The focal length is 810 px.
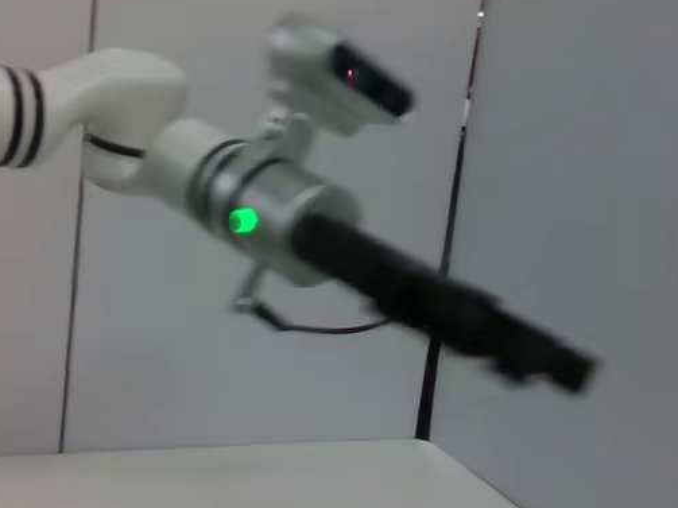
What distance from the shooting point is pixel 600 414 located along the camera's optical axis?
0.706 metres

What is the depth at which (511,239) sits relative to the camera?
0.837m

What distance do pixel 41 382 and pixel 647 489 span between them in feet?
1.851

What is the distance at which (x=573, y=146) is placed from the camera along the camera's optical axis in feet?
2.470

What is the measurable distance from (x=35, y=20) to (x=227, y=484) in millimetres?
469

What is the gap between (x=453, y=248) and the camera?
0.943m

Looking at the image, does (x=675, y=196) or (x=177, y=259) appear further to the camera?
(x=177, y=259)

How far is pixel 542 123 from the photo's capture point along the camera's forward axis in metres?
0.800

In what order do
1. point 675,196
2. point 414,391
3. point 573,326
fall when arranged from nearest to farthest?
point 675,196 → point 573,326 → point 414,391

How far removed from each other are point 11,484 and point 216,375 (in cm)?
22.5

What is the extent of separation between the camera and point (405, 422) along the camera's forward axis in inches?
38.49

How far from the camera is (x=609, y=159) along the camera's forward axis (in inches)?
27.80

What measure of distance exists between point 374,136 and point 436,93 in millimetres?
88

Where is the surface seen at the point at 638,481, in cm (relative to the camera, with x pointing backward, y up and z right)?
(-66.3, -18.5, 24.3)

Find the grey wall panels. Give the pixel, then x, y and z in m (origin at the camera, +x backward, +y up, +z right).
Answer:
(608, 142), at (-0.709, 0.097, 0.233)

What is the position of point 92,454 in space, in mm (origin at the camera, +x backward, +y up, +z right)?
(-830, -203, -249)

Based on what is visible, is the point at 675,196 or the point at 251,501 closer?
the point at 675,196

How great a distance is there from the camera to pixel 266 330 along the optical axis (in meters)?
0.889
